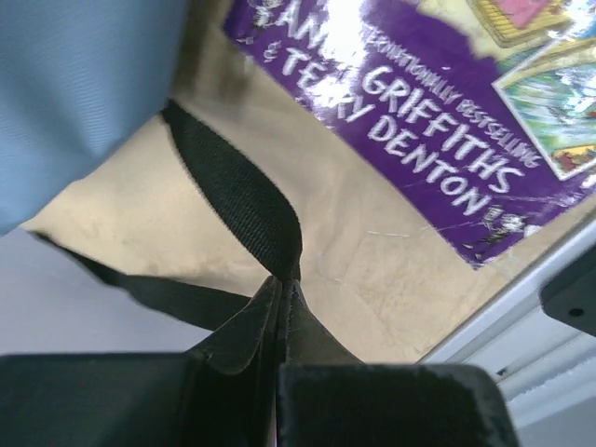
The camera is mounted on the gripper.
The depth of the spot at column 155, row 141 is 193 mm.
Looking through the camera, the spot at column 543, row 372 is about 216 mm away.
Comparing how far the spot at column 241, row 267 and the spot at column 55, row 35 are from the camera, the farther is the spot at column 241, row 267.
